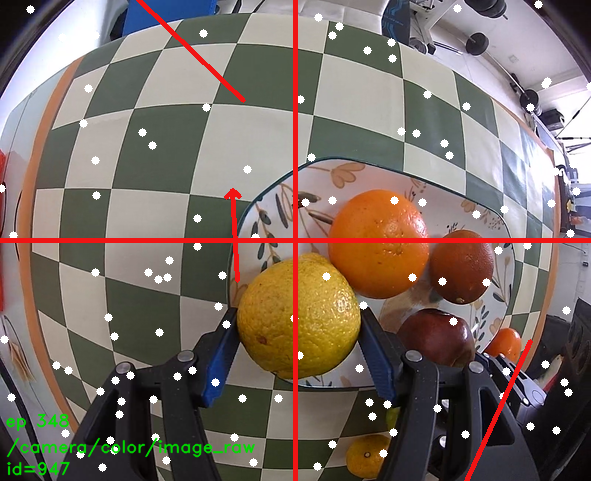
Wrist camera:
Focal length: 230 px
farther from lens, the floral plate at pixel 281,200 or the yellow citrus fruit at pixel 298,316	The floral plate
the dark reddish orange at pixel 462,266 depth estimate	4.6 inches
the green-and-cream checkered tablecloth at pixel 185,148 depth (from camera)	5.5 inches
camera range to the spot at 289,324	3.5 inches
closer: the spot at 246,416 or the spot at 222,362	The spot at 222,362
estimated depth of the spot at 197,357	2.9 inches
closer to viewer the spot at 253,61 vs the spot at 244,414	The spot at 253,61
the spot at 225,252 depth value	6.0 inches
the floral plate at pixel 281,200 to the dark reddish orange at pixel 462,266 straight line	4.8 inches
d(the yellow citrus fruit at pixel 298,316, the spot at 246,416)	6.2 inches
